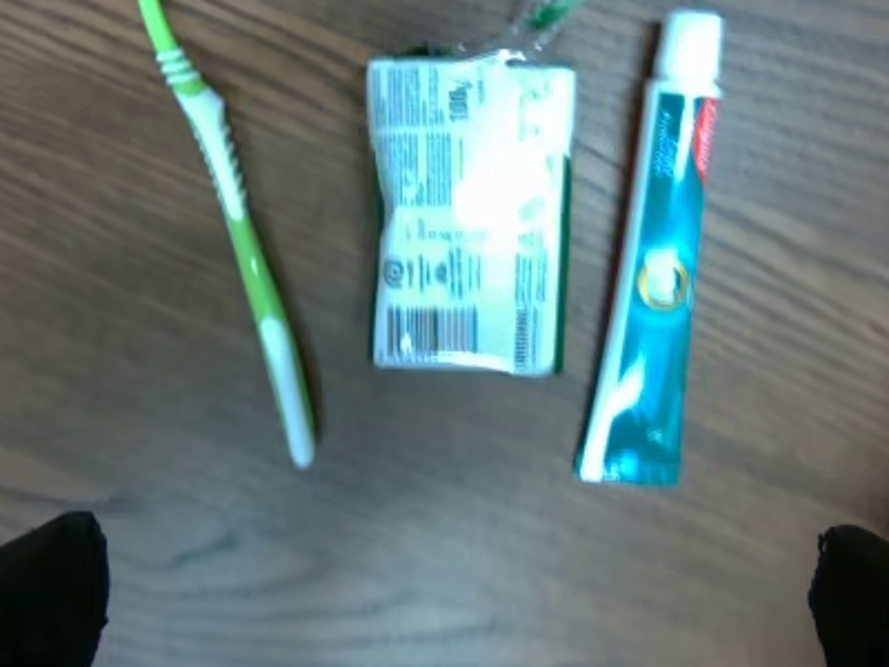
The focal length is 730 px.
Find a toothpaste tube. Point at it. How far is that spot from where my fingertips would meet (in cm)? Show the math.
Where the fingertips would meet: pixel (459, 551), depth ≈ 9.5 cm
Toothpaste tube: pixel (630, 452), depth ≈ 22.8 cm
Ahead = object depth - fingertip depth = 22.8 - 9.5 = 13.3 cm
Right of the fingertips ≈ 5.2 cm
Down from the fingertips ≈ 1.6 cm
Total distance = √(ahead² + right² + down²) = √(13.3² + 5.2² + 1.6²) = 14.4 cm
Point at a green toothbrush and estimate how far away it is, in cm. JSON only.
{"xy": [201, 101], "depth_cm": 20.5}
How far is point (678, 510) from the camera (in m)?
0.244
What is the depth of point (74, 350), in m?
0.226
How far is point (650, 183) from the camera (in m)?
0.207
